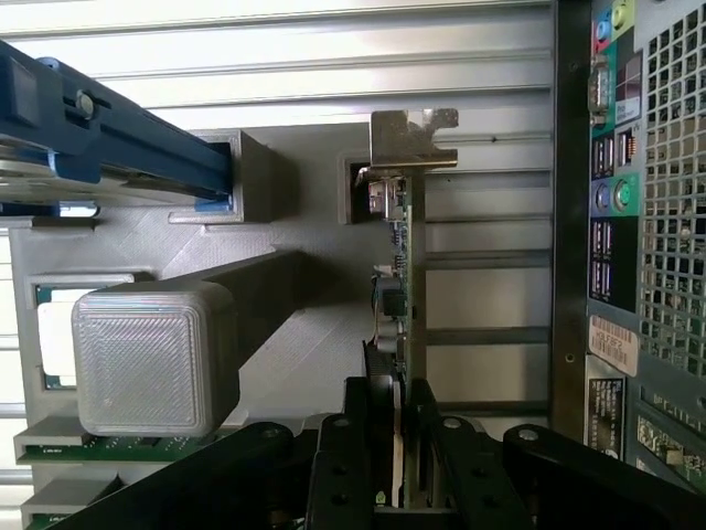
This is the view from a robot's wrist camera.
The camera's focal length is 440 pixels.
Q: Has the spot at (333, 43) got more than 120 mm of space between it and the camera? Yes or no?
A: Yes
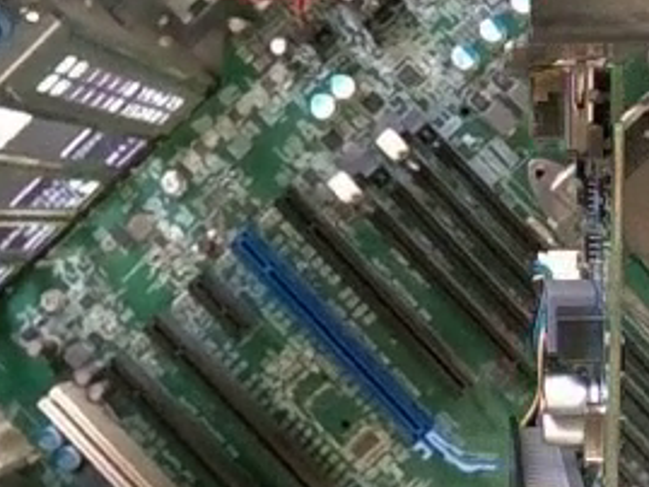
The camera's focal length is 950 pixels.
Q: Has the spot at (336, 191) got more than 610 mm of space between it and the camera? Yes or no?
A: No
